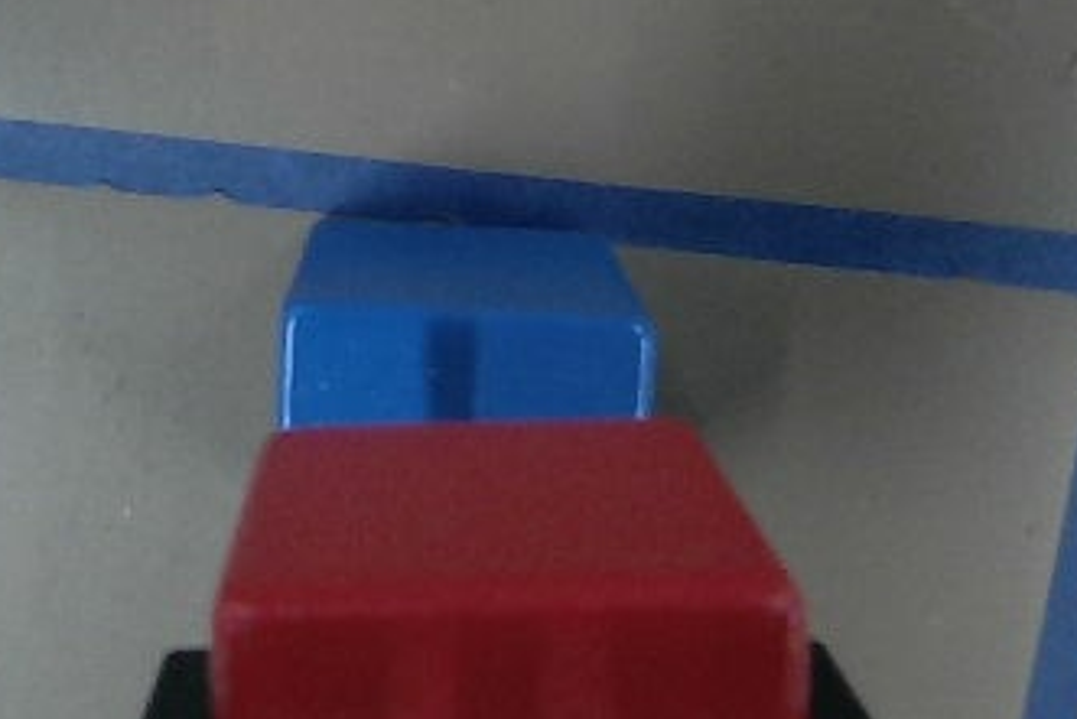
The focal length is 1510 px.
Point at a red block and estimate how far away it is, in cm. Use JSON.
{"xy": [512, 668], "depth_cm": 13.0}
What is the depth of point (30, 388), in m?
0.252
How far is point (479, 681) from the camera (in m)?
0.130
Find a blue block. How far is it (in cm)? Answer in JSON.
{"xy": [411, 320], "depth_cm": 19.8}
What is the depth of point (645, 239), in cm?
24.5
